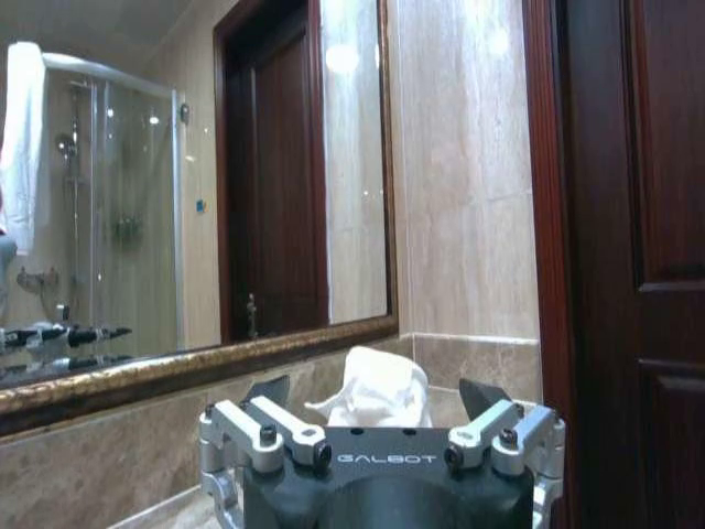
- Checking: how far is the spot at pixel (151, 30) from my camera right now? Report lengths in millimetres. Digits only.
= 2171
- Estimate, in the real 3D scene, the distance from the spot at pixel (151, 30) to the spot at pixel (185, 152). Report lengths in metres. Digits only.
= 0.668
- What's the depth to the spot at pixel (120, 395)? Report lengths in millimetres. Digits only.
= 515
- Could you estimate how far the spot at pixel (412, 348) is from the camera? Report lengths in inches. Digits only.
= 43.7
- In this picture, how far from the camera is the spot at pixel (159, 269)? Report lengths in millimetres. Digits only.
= 2159
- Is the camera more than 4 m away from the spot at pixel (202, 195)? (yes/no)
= no
